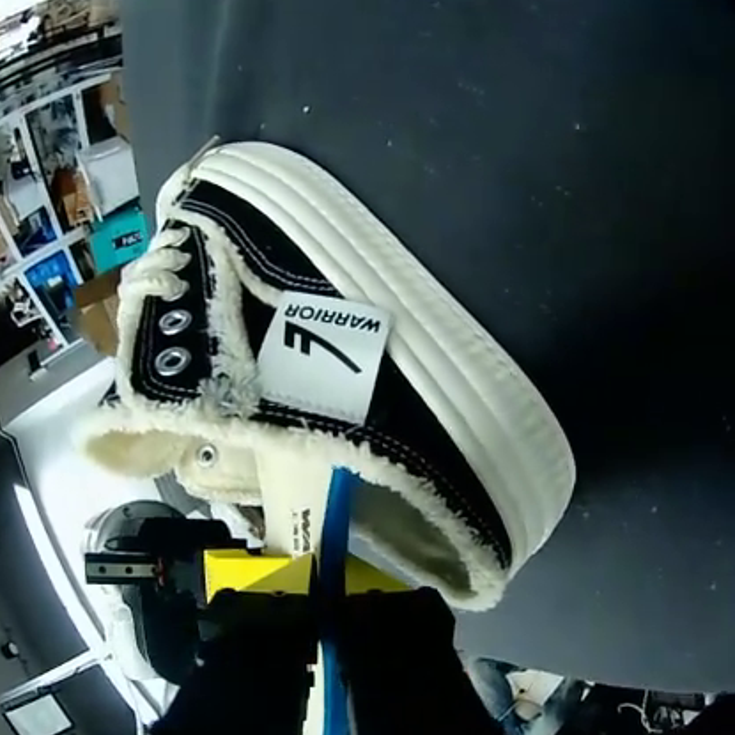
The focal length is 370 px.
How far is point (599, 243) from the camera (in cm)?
6.3
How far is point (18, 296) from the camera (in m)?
2.182
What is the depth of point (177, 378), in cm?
10.2
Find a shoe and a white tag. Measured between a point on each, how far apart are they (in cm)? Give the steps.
Shoe: at (459, 454), depth ≈ 9.9 cm
White tag: at (324, 344), depth ≈ 10.5 cm
Difference across the image ≈ 4.9 cm
Depth difference = 10.5 - 9.9 = 0.6 cm
Straight-line distance = sqrt(difference across the image^2 + depth difference^2) = sqrt(4.9^2 + 0.6^2) = 4.9 cm
